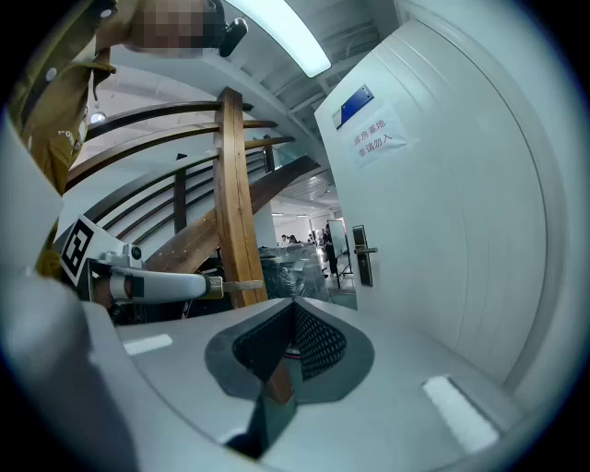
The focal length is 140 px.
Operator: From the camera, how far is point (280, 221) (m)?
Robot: I'd say 4.53 meters.
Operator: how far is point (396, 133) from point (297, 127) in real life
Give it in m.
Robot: About 1.25 meters apart.
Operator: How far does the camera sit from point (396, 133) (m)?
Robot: The camera is 0.44 meters from point (396, 133).
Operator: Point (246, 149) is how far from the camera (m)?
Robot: The depth is 0.90 meters.
